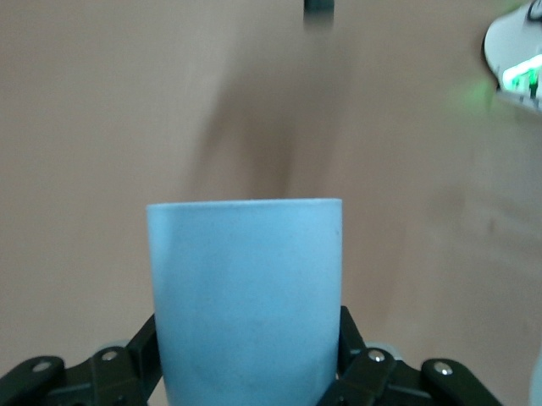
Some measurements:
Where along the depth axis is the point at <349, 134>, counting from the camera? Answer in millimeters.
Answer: 607 mm.
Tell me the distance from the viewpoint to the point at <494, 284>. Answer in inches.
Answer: 25.3 in.
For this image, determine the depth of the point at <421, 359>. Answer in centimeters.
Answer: 59.9 cm.
